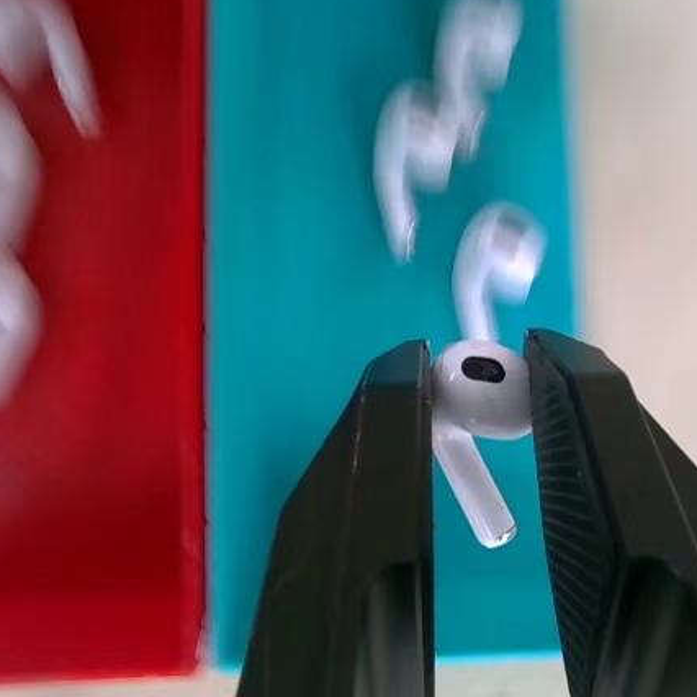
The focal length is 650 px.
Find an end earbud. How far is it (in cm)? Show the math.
Pixel: (499, 256)
Opposite edges: (457, 258), (530, 287)
Span in pixels = √((530 − 457)² + (287 − 258)²) = 79 px
Real span ≈ 1.9 cm
Depth = focal length × real span ÷ span in pixels = 650 × 1.9 ÷ 79 = 15.6 cm
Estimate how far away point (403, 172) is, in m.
0.157
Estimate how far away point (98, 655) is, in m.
0.120
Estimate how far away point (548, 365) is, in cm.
8.3
